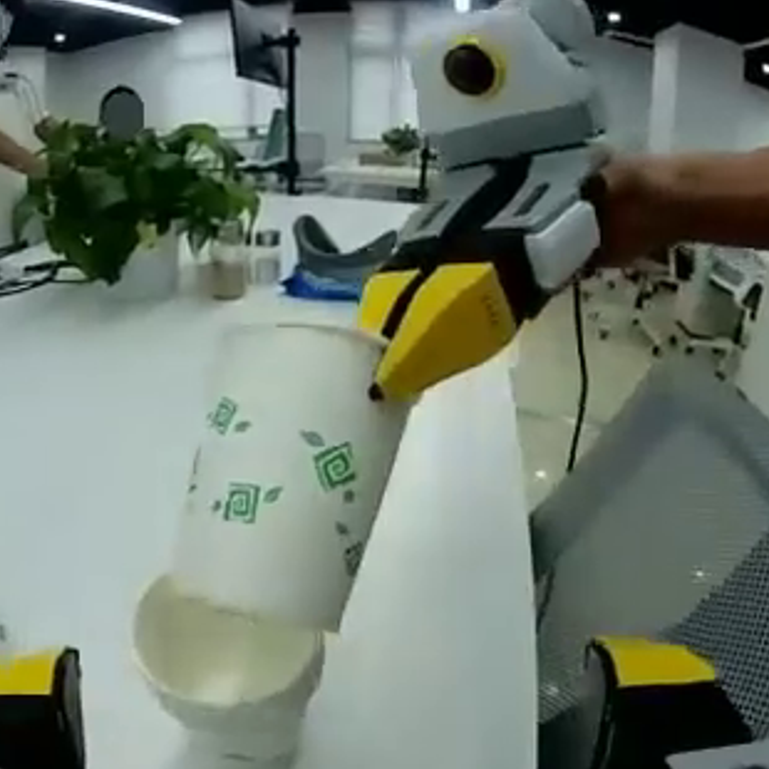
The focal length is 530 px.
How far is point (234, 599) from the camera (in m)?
0.132
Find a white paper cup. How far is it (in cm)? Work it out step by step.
Location: (293, 467)
Endpoints: (258, 614), (327, 326)
Apparent size = √((327 − 258)² + (614 − 326)²) = 296 px
Actual size ≈ 8.1 cm
Distance = focal length × actual size ÷ apparent size = 530 × 8.1 ÷ 296 = 14.5 cm
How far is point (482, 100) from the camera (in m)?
0.181
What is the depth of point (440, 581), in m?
0.334
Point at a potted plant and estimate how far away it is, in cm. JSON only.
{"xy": [115, 197], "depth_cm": 64.2}
